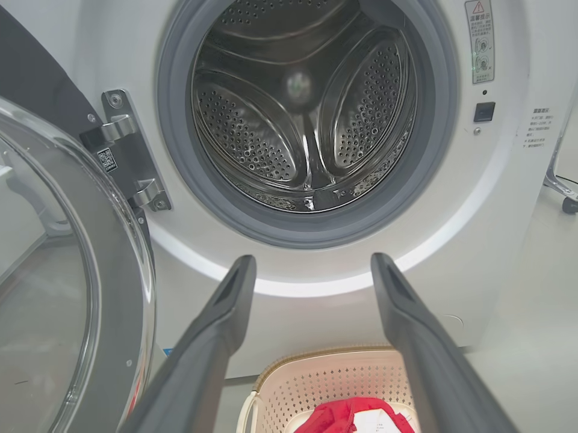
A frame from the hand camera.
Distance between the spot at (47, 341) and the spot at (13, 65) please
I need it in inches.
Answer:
7.5 in
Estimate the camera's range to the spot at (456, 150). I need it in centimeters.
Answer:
34.0 cm
